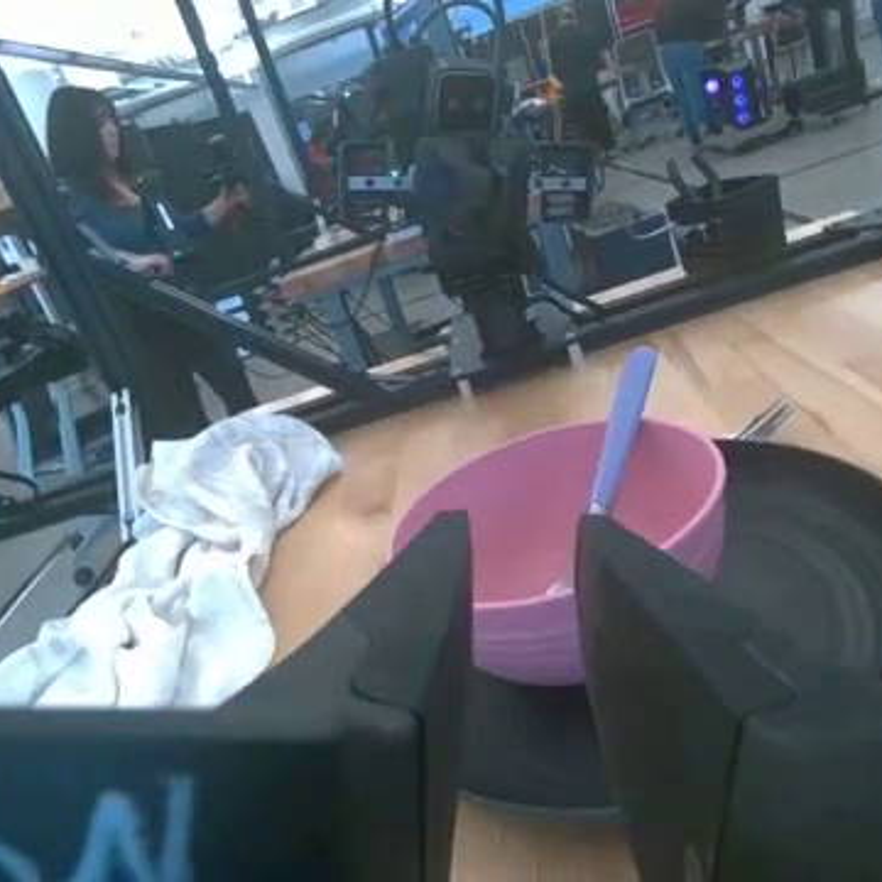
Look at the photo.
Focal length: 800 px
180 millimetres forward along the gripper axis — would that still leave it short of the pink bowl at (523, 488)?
yes

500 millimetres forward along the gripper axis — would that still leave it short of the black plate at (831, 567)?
no

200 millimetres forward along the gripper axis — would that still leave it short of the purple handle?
yes

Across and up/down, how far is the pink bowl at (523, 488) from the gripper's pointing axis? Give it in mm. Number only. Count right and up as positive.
+27, -113

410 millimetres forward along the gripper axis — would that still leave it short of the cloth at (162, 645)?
no

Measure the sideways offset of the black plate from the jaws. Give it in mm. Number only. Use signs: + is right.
+155

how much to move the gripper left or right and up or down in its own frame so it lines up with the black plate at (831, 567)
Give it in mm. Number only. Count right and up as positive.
+155, -116

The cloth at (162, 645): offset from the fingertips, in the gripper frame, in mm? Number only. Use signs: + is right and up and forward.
-181, -222, +300

